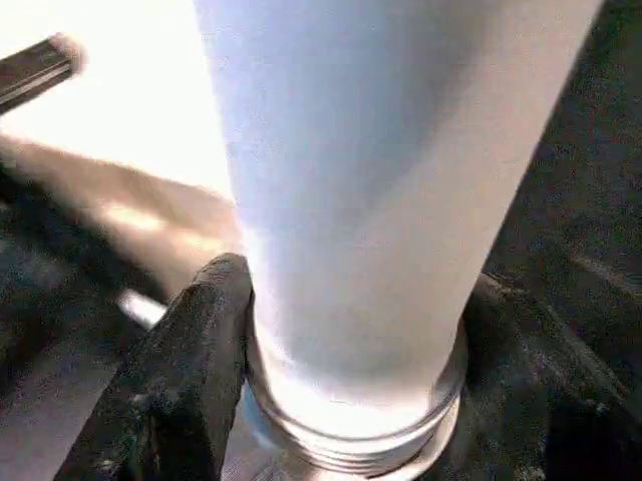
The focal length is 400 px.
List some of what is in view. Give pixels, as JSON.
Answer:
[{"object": "leg", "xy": [382, 180]}]

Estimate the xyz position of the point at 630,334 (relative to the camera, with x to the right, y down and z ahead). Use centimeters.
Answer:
(11.9, 3.4, 15.0)

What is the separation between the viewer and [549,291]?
0.536 feet

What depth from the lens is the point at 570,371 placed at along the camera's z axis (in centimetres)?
6.7

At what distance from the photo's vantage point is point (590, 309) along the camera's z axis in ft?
0.518

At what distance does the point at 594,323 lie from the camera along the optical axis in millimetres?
155

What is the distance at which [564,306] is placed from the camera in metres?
0.160

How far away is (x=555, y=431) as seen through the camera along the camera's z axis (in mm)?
69

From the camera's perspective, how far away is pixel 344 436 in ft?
0.291

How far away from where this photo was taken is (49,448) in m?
0.128

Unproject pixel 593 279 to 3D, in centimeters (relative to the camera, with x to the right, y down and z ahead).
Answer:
(11.5, 1.4, 16.5)
